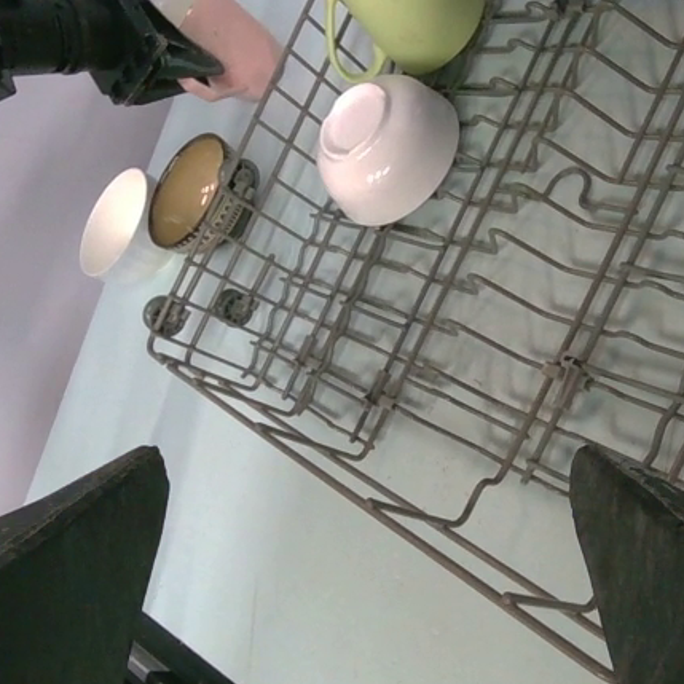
[request] Please give distance of the white bowl near (393, 125) from the yellow-green mug near (420, 26).
[reply] ~3.3 inches
[request] Camera distance of the dish rack?
[reply] ~13.7 inches
[request] how wide is the white bowl near (393, 125), more than 2.5 inches? Write 1 for yes and 0 for no.
[reply] 1
